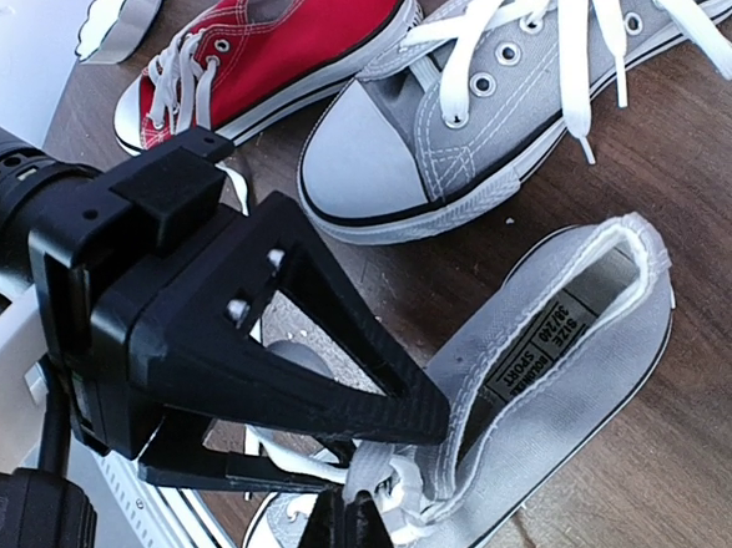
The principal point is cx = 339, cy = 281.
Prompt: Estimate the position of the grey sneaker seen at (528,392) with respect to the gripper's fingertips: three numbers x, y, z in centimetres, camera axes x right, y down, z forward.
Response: 5.7, -2.0, 2.6

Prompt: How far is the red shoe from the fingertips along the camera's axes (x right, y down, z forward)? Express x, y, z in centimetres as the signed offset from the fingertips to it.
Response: -3.5, -17.9, 10.9

